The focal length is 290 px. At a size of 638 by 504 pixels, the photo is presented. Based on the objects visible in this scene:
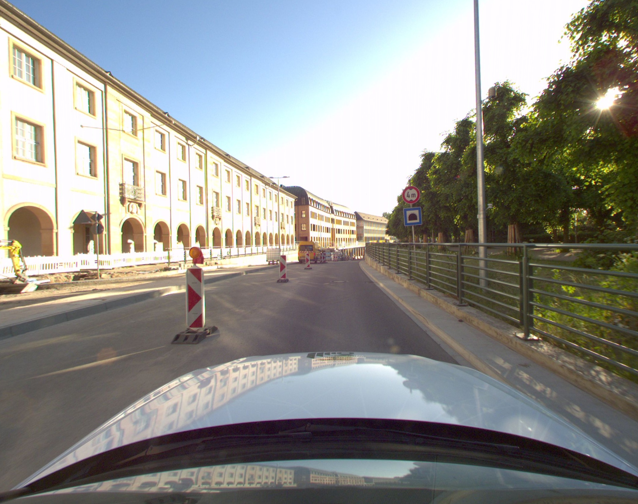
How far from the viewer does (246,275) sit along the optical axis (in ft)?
52.3

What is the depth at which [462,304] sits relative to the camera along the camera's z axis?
18.9 feet

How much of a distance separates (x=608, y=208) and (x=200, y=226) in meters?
33.5

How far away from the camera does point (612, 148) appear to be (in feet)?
29.1

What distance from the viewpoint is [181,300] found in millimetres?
8378

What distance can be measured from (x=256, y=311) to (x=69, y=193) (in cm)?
1787

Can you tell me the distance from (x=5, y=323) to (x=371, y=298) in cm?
785

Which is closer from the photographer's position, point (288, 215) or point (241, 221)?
point (241, 221)

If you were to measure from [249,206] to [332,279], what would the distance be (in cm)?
3667

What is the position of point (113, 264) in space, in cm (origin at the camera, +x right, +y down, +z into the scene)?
(-1421, 80, 2042)

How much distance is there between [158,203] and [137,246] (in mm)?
4398

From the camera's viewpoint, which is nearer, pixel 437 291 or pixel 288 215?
pixel 437 291

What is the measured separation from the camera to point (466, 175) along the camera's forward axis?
670 inches

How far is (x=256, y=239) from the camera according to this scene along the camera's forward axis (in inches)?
2238

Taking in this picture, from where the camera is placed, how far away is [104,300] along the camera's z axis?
771 cm

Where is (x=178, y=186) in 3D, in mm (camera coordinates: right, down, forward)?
(-14077, -6539, 29246)

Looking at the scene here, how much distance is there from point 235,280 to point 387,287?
7037 mm

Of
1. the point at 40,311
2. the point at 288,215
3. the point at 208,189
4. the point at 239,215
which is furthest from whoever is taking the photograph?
the point at 288,215

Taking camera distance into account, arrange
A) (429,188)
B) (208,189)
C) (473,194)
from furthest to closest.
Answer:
(208,189)
(429,188)
(473,194)

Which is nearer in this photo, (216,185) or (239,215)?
(216,185)

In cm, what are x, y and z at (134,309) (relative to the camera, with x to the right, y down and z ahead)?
(-444, 138, 715)

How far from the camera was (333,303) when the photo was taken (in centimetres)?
776

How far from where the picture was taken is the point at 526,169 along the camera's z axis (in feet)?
56.6
